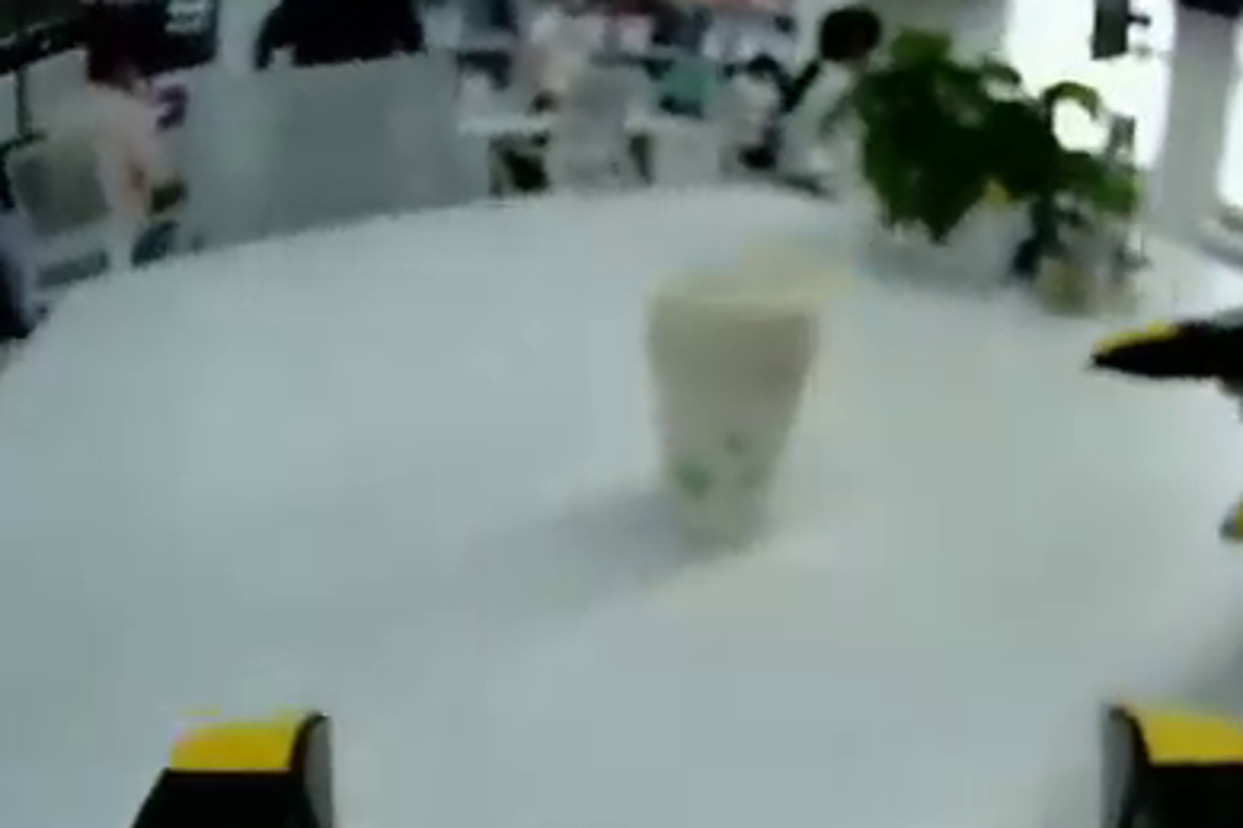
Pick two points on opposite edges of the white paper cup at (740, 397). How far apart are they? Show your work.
Real span ≈ 6.4 cm
Endpoints: (652, 375), (798, 412)
Span in the image = sqrt((798 - 652)^2 + (412 - 375)^2) = 151 px
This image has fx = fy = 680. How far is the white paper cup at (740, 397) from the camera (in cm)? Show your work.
Depth = focal length * real span / span in the image = 680 * 6.4 / 151 = 28.8 cm
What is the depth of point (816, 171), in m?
1.262
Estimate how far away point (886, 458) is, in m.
0.398
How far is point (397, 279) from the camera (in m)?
0.658
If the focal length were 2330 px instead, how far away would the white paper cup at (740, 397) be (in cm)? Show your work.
Depth = focal length * real span / span in the image = 2330 * 6.4 / 151 = 98.8 cm
